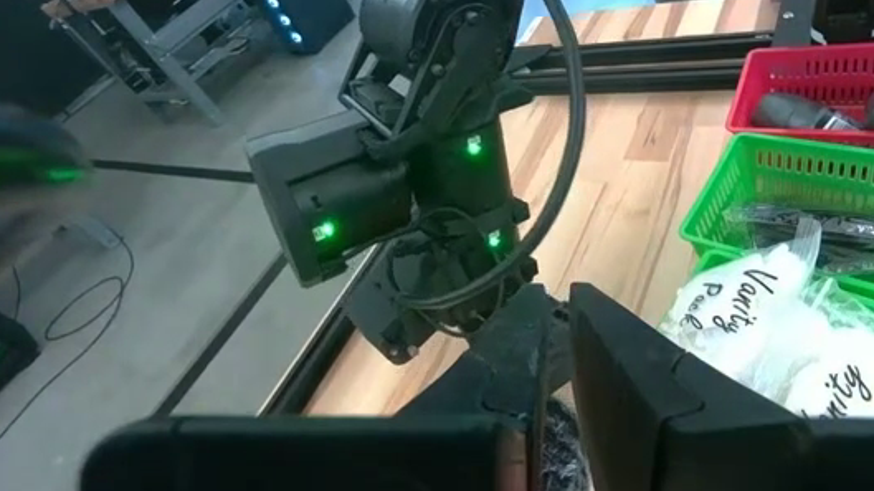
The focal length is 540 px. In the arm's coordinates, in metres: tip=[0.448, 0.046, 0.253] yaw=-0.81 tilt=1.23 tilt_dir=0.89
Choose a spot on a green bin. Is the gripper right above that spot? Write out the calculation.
Green bin: at (810, 174)
Going straight down, the gripper lands: below the picture
Gap right in the picture ≈ 0.145 m
Gap up in the picture ≈ 0.246 m
Picture right, in the arm's axes = (cos(yaw), sin(yaw)) = (cos(-0.81), sin(-0.81)) = (0.689, -0.724)
Picture up, in the arm's axes = (-sin(yaw), cos(yaw)) = (0.724, 0.689)
Move = gap right × picture right + gap up × picture up = 0.145 × (0.689, -0.724) + 0.246 × (0.724, 0.689) = (0.278, 0.065) m
Target = tip + move = (0.448, 0.046) + (0.278, 0.065) = (0.726, 0.111) m
Distance to move = √(0.278² + 0.065²) = 0.285 m
Lined up (within 0.02 m)? 0.285 ≥ 0.02, so no
